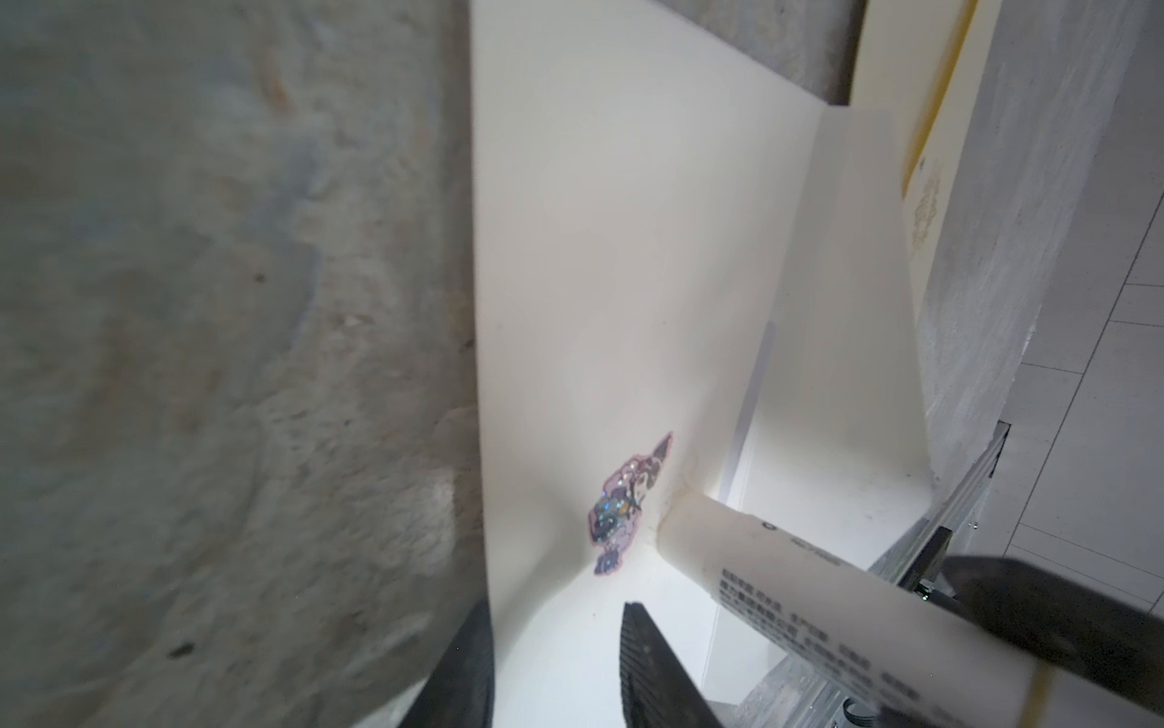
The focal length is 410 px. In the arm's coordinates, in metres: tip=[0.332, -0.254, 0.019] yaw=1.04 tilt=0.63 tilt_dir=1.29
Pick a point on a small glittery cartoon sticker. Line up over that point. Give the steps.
Small glittery cartoon sticker: pixel (620, 510)
Going straight down, the gripper lands at: (535, 593)
Gap right in the image ~ 0.027 m
Gap up in the image ~ 0.013 m
Image right, in the arm's axes = (cos(yaw), sin(yaw)) = (cos(1.04), sin(1.04)) = (0.506, 0.862)
Image up, in the arm's axes = (-sin(yaw), cos(yaw)) = (-0.862, 0.506)
Move = gap right * image right + gap up * image up = 0.027 * (0.506, 0.862) + 0.013 * (-0.862, 0.506) = (0.002, 0.030) m
Goal = tip + move = (0.332, -0.254) + (0.002, 0.030) = (0.334, -0.224) m
Length of the move = sqrt(0.002**2 + 0.030**2) = 0.030 m
Lined up before moving (within 0.02 m)? 0.030 >= 0.02, so no
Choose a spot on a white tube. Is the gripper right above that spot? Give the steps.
White tube: pixel (787, 580)
Going straight down, the gripper lands at: (535, 593)
Gap right in the image ~ 0.050 m
Gap up in the image ~ 0.004 m
Image right, in the arm's axes = (cos(yaw), sin(yaw)) = (cos(1.04), sin(1.04)) = (0.506, 0.862)
Image up, in the arm's axes = (-sin(yaw), cos(yaw)) = (-0.862, 0.506)
Move = gap right * image right + gap up * image up = 0.050 * (0.506, 0.862) + 0.004 * (-0.862, 0.506) = (0.022, 0.045) m
Goal = tip + move = (0.332, -0.254) + (0.022, 0.045) = (0.354, -0.209) m
Length of the move = sqrt(0.022**2 + 0.045**2) = 0.050 m
Lined up (within 0.02 m)? 0.050 >= 0.02, so no
